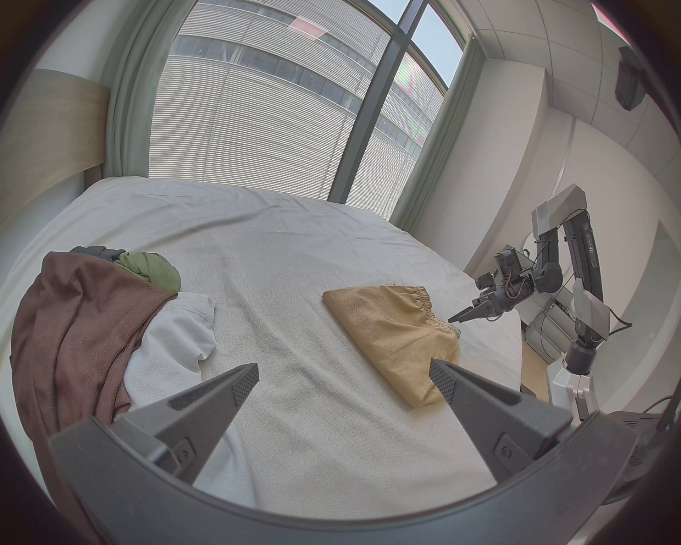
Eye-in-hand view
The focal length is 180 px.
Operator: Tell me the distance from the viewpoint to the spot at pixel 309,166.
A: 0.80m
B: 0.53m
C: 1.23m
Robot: C
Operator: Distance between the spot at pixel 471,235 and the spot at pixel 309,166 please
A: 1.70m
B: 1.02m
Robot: A
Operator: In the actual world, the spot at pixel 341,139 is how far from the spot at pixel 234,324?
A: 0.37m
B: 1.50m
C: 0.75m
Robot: B
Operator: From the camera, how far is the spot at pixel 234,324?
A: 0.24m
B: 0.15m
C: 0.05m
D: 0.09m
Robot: A
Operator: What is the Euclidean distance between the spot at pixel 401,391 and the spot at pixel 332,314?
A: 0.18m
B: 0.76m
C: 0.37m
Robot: A
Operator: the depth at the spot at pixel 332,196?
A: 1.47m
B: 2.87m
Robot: A
